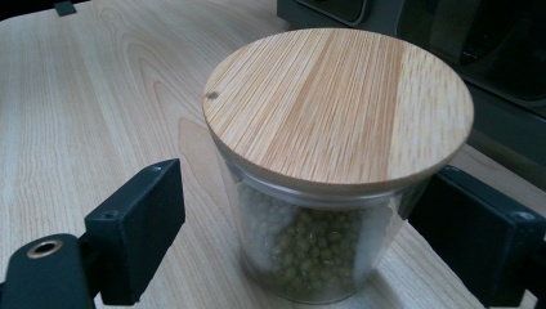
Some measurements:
Relative to the camera, the point at x=526, y=59 sits at a depth of 15.5 centimeters.
The estimated depth of the point at x=175, y=290 from the camera is 13.1 centimeters.
The z-distance from the camera to the point at x=520, y=146 is 17.3 centimeters.
The Euclidean distance from the point at x=115, y=254 to the point at x=224, y=267 measures 8.2 centimeters.
